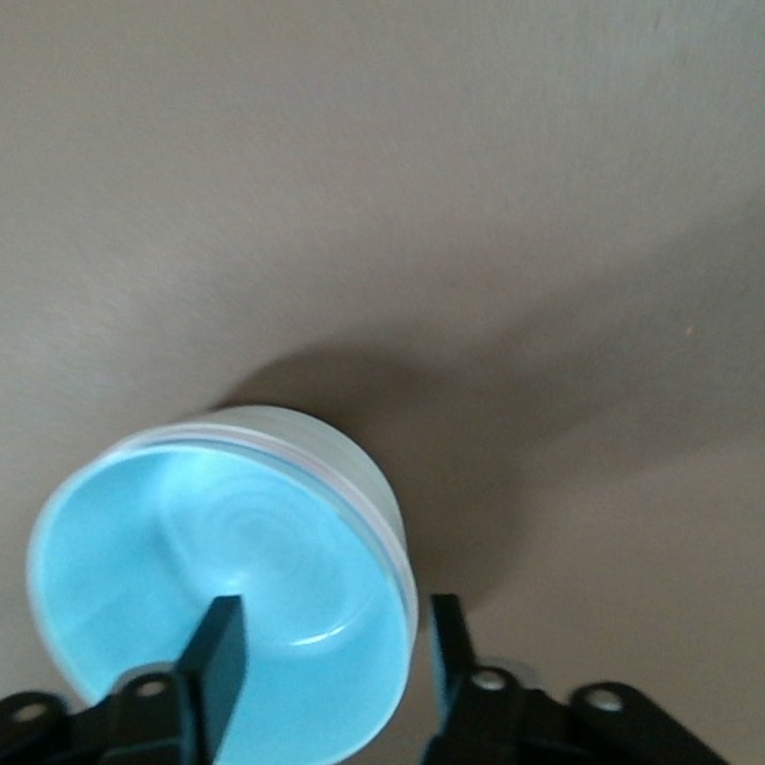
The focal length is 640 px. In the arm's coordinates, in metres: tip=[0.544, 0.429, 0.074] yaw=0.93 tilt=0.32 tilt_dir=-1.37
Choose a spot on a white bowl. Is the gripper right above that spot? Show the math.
White bowl: pixel (333, 456)
Spot straight below the gripper: (380, 513)
Gap right in the picture ≈ -0.013 m
Gap up in the picture ≈ 0.024 m
Picture right, in the arm's axes = (cos(yaw), sin(yaw)) = (cos(0.93), sin(0.93)) = (0.598, 0.802)
Picture up, in the arm's axes = (-sin(yaw), cos(yaw)) = (-0.802, 0.598)
Move = gap right × picture right + gap up × picture up = -0.013 × (0.598, 0.802) + 0.024 × (-0.802, 0.598) = (-0.027, 0.004) m
Target = tip + move = (0.544, 0.429) + (-0.027, 0.004) = (0.517, 0.433) m
Distance to move = √((-0.027)² + 0.004²) = 0.027 m
Lined up (within 0.02 m)? 0.027 ≥ 0.02, so no
